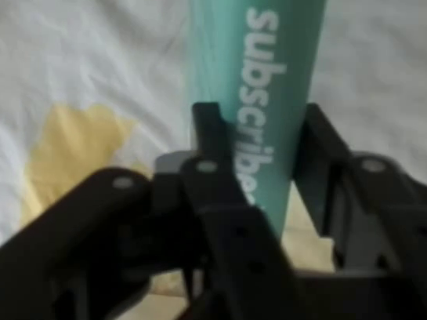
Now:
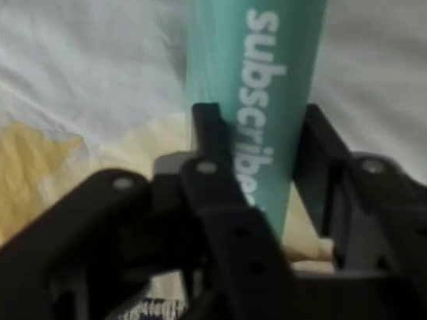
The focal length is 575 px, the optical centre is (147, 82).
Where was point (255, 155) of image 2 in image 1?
moved
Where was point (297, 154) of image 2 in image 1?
on the gripper
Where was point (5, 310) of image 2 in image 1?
on the gripper
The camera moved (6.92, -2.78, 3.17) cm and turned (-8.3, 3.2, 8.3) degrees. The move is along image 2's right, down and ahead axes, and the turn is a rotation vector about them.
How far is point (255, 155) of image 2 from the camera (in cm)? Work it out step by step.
Same point in image 1: it moved, so can't triangulate
Depth by eye ≈ 15.4 cm
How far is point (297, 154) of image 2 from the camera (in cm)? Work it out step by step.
Same point in image 1: it moves with the camera, so can't triangulate
Depth by eye ≈ 15.8 cm
